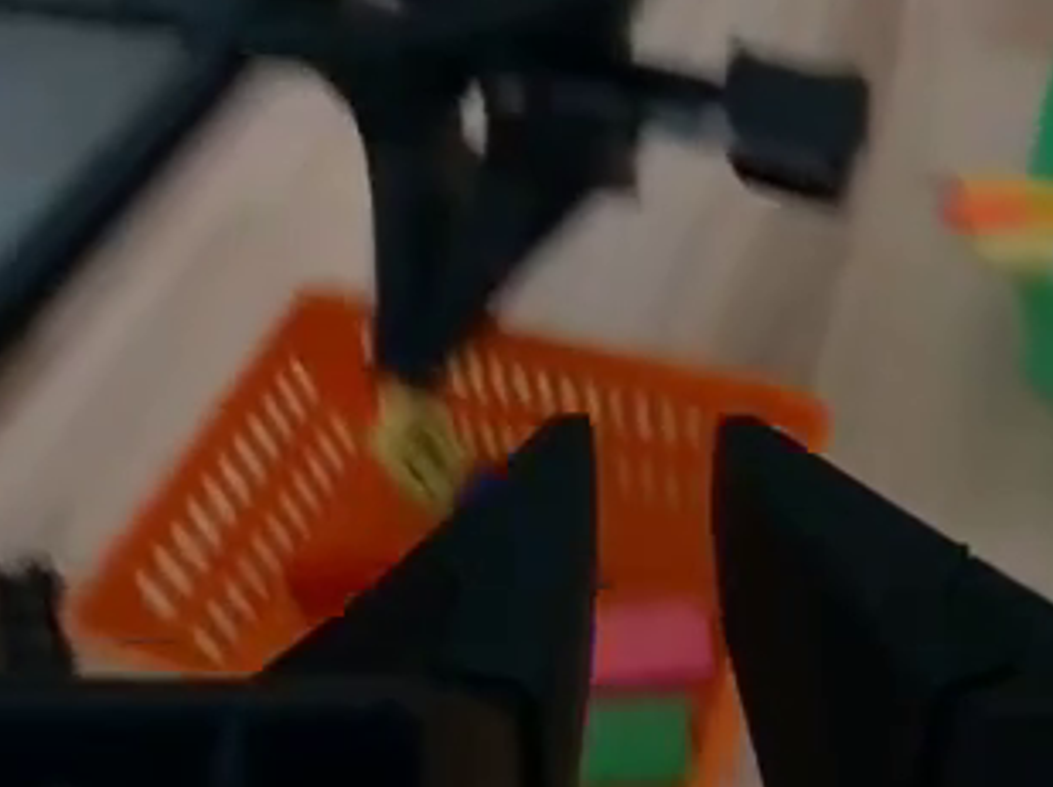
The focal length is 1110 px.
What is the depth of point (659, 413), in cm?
28.2
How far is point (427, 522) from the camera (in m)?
0.318
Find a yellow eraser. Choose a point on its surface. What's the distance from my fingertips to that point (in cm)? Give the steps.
Where the fingertips would meet: at (671, 478), depth ≈ 11.0 cm
Yellow eraser: at (417, 454), depth ≈ 30.7 cm
Ahead = object depth - fingertip depth = 30.7 - 11.0 = 19.7 cm
Right of the fingertips ≈ -5.2 cm
Down from the fingertips ≈ 2.8 cm
Total distance = sqrt(ahead^2 + right^2 + down^2) = sqrt(19.7^2 + (-5.2)^2 + 2.8^2) = 20.6 cm
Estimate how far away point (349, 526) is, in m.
0.321
